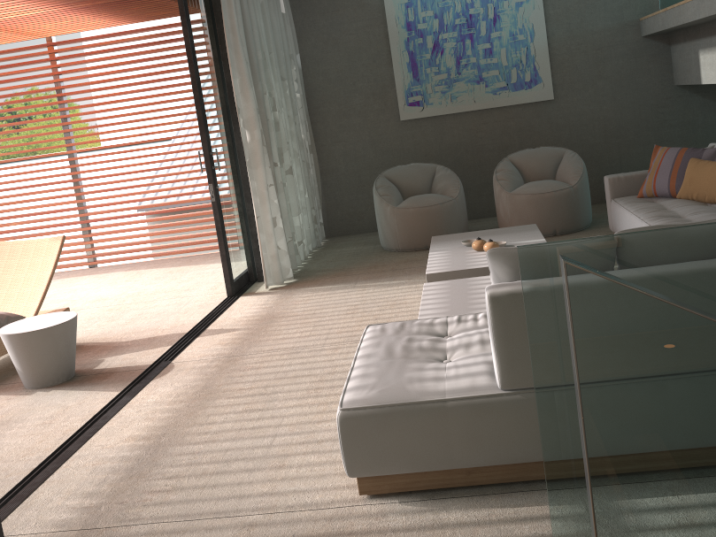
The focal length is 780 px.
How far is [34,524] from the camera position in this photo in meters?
3.26

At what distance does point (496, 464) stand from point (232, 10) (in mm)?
4811

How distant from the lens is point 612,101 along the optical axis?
8.41m

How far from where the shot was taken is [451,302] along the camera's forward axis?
4608 mm

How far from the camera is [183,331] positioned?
598 cm

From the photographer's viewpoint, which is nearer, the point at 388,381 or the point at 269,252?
the point at 388,381

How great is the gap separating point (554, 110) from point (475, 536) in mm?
6656

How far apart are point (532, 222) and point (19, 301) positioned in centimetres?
440

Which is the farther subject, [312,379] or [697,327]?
[312,379]

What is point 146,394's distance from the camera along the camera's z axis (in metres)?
4.62

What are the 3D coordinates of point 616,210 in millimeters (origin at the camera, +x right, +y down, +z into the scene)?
(2083, -462, 6227)

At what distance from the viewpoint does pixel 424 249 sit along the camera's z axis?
7.58 metres

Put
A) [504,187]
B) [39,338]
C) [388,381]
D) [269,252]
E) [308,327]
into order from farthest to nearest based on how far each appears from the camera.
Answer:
[504,187]
[269,252]
[308,327]
[39,338]
[388,381]

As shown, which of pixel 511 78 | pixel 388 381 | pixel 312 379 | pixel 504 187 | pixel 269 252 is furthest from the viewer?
pixel 511 78

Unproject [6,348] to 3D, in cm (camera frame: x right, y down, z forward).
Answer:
(-221, 49, 507)

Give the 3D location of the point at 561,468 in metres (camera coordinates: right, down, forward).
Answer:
(0.62, 0.61, 2.44)

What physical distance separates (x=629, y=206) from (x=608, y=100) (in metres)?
2.90

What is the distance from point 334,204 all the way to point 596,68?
3312 mm

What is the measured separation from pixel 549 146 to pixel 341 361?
13.9 ft

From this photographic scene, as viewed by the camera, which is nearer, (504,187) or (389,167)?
(504,187)

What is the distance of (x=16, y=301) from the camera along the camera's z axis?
5896mm

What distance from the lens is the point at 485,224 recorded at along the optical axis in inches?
334

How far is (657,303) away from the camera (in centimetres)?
229
